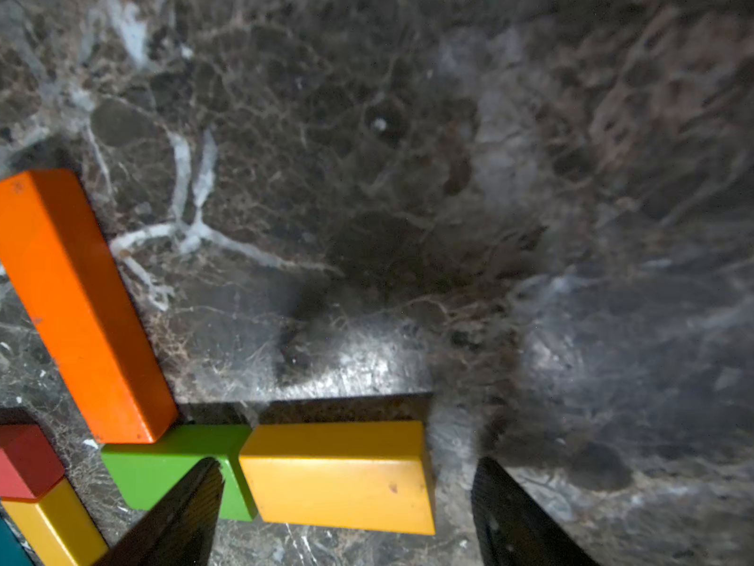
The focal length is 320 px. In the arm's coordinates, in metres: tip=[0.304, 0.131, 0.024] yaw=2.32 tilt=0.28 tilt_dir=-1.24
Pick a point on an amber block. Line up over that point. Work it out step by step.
Amber block: at (337, 475)
Where the gripper would land: (345, 469)
Offset right in the image ~ -0.003 m
Offset up in the image ~ -0.002 m
Image right, in the arm's axes = (cos(yaw), sin(yaw)) = (cos(2.32), sin(2.32)) = (-0.681, 0.732)
Image up, in the arm's axes = (-sin(yaw), cos(yaw)) = (-0.732, -0.681)
Move = offset right * image right + offset up * image up = -0.003 * (-0.681, 0.732) + (-0.002) * (-0.732, -0.681) = (0.004, -0.001) m
Target = tip + move = (0.304, 0.131) + (0.004, -0.001) = (0.308, 0.130) m
Distance to move = sqrt(0.004**2 + (-0.001)**2) = 0.004 m
Lined up already (within 0.02 m)? 0.004 < 0.02, so yes
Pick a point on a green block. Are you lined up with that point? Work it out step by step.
Green block: at (151, 465)
Where the gripper would land: (345, 469)
Offset right in the image ~ -0.074 m
Offset up in the image ~ -0.018 m
Image right, in the arm's axes = (cos(yaw), sin(yaw)) = (cos(2.32), sin(2.32)) = (-0.681, 0.732)
Image up, in the arm's axes = (-sin(yaw), cos(yaw)) = (-0.732, -0.681)
Move = offset right * image right + offset up * image up = -0.074 * (-0.681, 0.732) + (-0.018) * (-0.732, -0.681) = (0.064, -0.042) m
Target = tip + move = (0.304, 0.131) + (0.064, -0.042) = (0.368, 0.089) m
Distance to move = sqrt(0.064**2 + (-0.042)**2) = 0.077 m
Lined up (within 0.02 m)? 0.077 >= 0.02, so no
